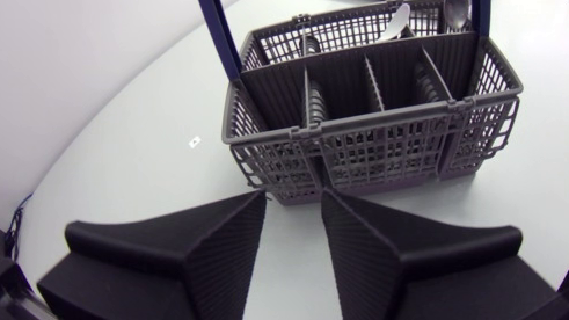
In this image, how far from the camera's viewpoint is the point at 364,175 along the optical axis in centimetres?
20.5

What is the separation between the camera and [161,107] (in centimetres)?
44.5

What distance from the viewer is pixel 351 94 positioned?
223mm

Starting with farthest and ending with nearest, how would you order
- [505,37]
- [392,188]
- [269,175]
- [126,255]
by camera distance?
[505,37]
[392,188]
[269,175]
[126,255]

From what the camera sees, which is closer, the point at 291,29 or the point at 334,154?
the point at 334,154

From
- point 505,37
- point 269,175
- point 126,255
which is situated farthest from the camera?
point 505,37

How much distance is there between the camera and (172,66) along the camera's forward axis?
0.525 m

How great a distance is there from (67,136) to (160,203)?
464 millimetres

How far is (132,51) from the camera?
0.543m

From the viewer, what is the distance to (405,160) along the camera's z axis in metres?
0.185

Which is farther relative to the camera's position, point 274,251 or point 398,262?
point 274,251

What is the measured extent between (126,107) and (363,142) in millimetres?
526

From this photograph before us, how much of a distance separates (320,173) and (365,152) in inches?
1.74

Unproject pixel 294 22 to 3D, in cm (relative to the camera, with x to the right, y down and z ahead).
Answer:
(1.0, -13.7, 23.7)

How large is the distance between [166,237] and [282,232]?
8.33 inches

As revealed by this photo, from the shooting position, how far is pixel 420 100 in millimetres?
194

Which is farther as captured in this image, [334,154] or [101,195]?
[101,195]

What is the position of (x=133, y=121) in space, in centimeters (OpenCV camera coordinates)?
(-29.9, -6.9, 45.5)

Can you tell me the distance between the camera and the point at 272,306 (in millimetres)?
215

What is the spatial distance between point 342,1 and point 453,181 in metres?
0.433

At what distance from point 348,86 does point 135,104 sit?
0.466 metres

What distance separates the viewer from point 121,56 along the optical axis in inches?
20.78

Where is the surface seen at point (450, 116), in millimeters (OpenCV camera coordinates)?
(108, -26, 146)
